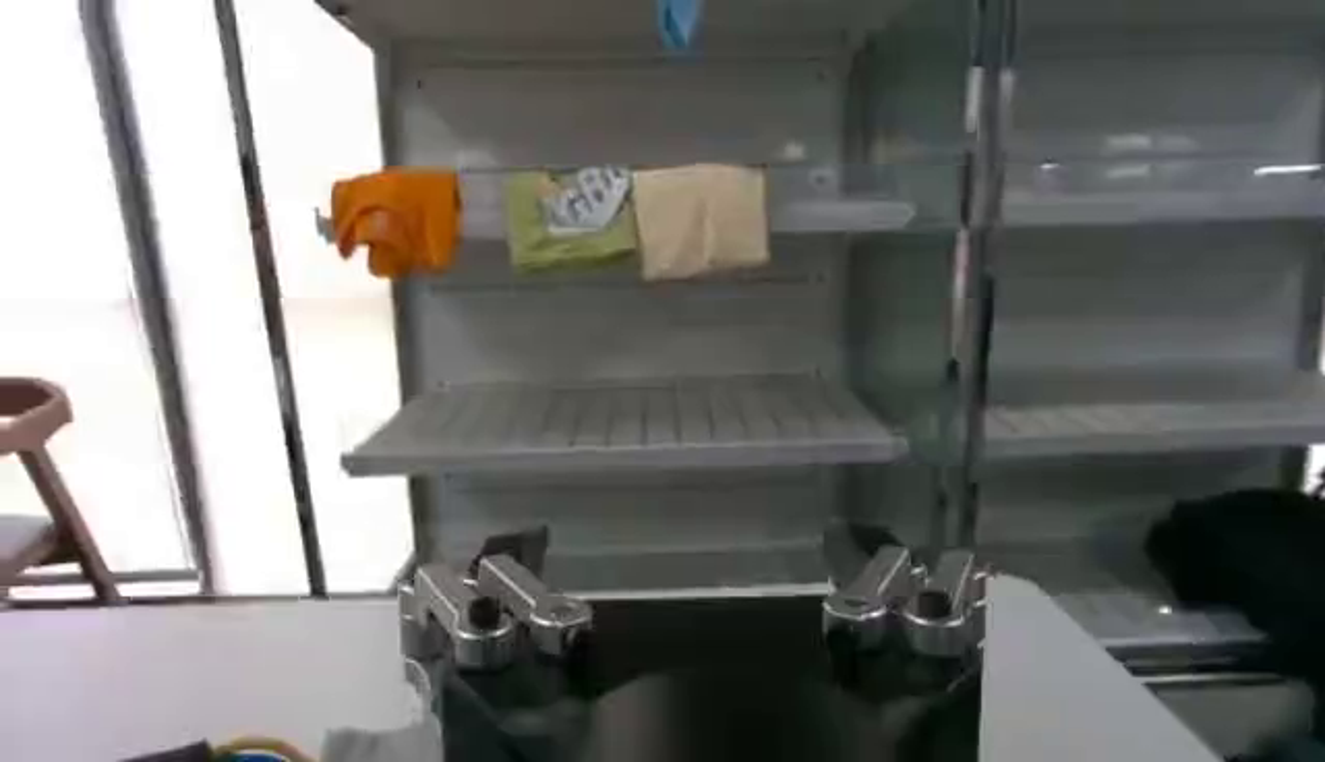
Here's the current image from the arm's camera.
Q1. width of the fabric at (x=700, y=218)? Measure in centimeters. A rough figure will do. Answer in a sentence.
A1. From the image, the width of the fabric at (x=700, y=218) is estimated at 19 centimeters.

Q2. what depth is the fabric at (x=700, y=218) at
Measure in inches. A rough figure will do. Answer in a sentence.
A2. The z-distance from the camera to the fabric at (x=700, y=218) is 40 inches.

